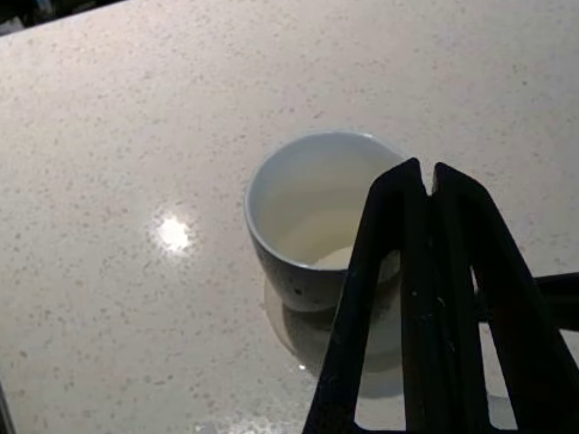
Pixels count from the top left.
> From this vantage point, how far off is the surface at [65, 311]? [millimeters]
490 mm
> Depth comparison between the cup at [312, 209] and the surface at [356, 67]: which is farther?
the surface at [356, 67]
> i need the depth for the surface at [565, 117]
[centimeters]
53.7 cm
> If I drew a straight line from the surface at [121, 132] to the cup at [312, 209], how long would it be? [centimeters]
18.4 cm
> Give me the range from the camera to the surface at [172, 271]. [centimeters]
49.9 cm
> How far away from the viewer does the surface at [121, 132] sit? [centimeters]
57.0 cm
